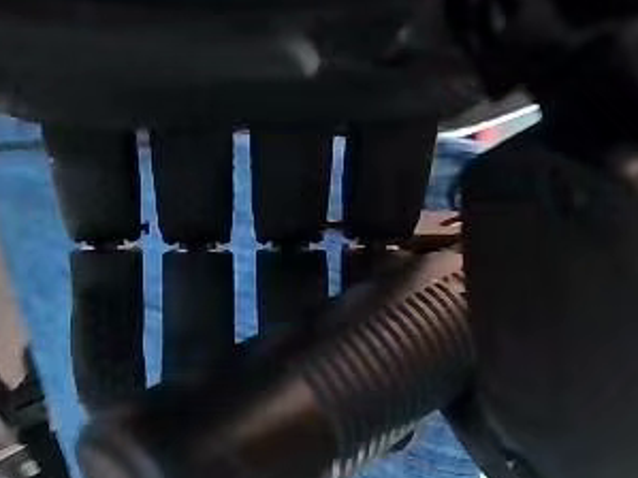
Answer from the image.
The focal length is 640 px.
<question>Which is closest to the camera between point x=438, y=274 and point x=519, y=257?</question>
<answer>Point x=519, y=257</answer>
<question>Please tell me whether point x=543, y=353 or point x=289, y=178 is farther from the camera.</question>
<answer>Point x=289, y=178</answer>
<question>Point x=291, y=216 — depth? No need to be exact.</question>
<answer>12 centimetres</answer>
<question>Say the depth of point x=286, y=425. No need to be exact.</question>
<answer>10 centimetres</answer>
